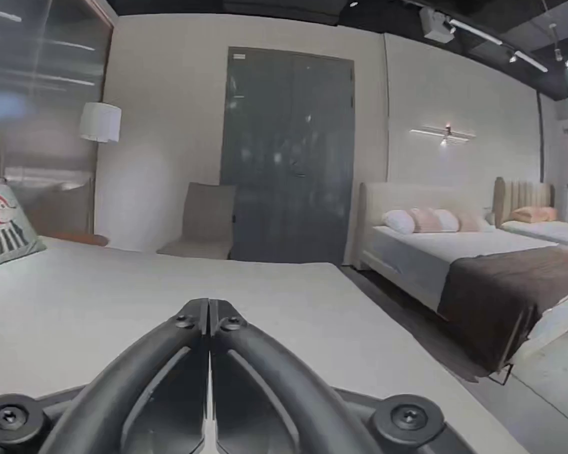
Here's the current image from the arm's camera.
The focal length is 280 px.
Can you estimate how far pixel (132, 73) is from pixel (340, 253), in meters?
3.070 meters

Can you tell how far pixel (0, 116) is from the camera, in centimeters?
101.9 centimeters

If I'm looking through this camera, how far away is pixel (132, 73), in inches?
95.2 inches

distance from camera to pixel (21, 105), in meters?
1.202 meters

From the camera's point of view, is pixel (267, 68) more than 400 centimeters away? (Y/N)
N

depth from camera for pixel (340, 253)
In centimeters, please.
326.7 centimeters

